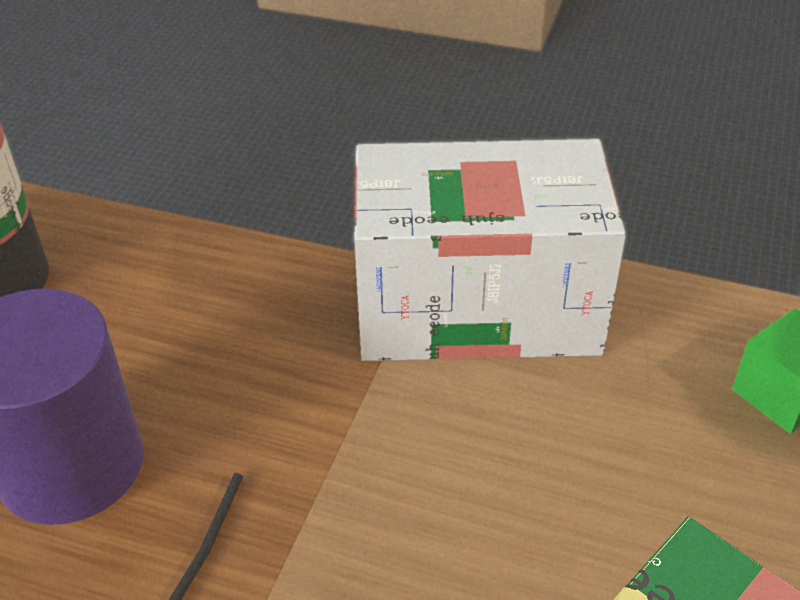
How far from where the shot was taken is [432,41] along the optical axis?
2.261 metres

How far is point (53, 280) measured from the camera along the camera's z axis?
1.689ft

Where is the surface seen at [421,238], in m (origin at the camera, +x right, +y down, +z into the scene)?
(0.009, -0.025, 0.420)

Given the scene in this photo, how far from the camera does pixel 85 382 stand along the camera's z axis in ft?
1.220

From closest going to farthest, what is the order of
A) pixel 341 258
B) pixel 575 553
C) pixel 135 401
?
pixel 575 553 → pixel 135 401 → pixel 341 258

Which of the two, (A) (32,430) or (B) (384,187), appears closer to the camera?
(A) (32,430)

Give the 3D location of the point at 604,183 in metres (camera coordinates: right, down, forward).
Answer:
(0.089, -0.050, 0.443)

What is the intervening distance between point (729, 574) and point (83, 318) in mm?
261

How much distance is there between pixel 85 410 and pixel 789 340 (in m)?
0.288

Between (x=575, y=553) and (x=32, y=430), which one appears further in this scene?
(x=575, y=553)

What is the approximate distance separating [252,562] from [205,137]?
1.699 m

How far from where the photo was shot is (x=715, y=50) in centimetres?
221.9

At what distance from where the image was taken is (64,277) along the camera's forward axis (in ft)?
1.693

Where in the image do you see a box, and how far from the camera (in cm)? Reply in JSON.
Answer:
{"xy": [485, 249], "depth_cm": 42.5}

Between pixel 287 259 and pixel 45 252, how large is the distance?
0.126 m

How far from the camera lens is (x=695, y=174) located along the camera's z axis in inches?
75.09

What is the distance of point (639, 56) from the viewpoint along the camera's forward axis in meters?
2.205

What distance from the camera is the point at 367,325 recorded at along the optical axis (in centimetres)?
45.5
